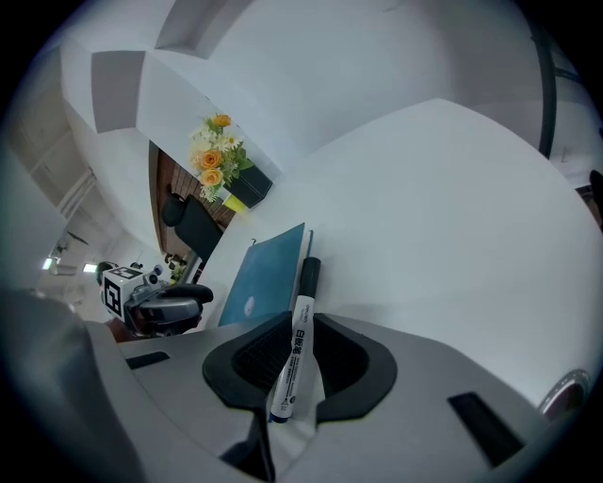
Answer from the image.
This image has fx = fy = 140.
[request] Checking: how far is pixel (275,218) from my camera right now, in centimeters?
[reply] 28.3 cm.
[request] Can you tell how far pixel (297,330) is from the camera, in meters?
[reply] 0.106 m.
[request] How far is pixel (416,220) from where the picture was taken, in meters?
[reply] 0.103 m.
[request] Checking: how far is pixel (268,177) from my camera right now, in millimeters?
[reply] 461 mm.
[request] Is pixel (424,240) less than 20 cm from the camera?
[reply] Yes.
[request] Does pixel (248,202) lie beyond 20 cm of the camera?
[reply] Yes.
